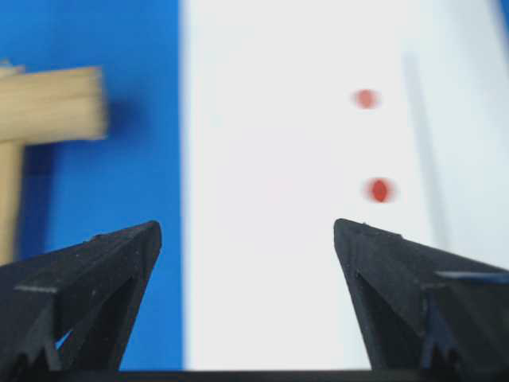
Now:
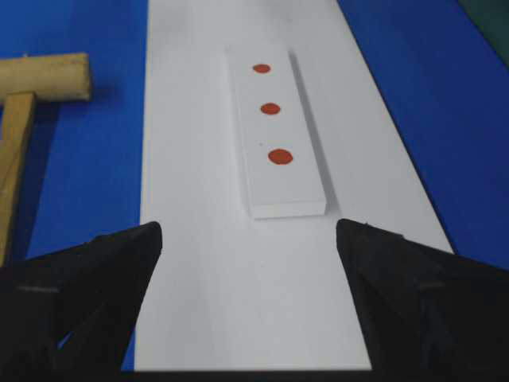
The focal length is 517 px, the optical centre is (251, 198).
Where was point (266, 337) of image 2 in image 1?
out of view
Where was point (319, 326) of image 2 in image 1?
out of view
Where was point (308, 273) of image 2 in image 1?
out of view
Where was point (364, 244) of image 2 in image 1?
on the gripper
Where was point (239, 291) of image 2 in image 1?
out of view
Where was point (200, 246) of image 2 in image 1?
out of view
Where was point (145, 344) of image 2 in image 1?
out of view
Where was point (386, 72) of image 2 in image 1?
out of view
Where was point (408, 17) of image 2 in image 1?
out of view
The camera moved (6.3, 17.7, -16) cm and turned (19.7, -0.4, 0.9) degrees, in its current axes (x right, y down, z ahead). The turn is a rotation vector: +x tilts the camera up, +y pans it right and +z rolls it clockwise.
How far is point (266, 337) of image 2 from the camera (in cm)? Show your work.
In image 1: out of view, so can't triangulate
Estimated depth: about 31.2 cm
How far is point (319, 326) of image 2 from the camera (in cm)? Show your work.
In image 1: out of view, so can't triangulate
Estimated depth: about 31.6 cm
